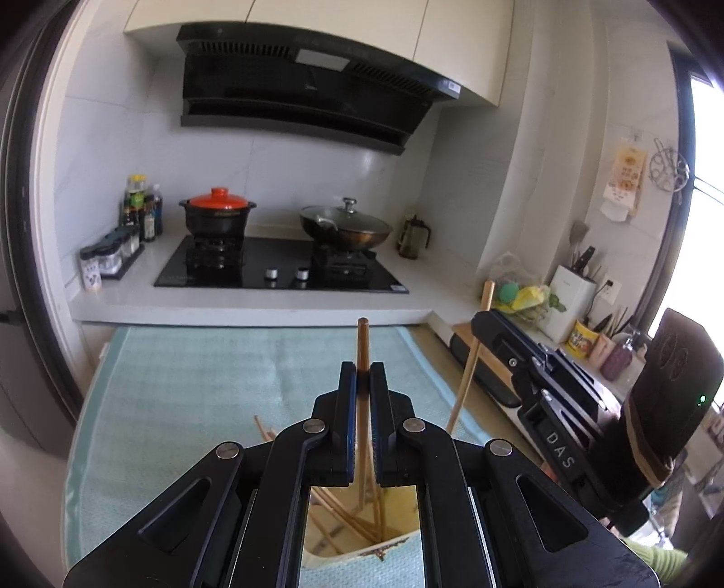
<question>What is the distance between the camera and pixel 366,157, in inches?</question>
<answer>Roughly 43.2 in.</answer>
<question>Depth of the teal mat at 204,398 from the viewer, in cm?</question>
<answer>Its depth is about 43.1 cm.</answer>
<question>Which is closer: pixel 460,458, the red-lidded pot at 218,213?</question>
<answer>Pixel 460,458 is closer to the camera.</answer>
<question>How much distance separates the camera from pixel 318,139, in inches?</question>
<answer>About 39.1 in.</answer>
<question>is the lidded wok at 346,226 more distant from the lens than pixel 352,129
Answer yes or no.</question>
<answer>No</answer>
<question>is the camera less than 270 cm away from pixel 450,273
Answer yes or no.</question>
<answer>Yes</answer>
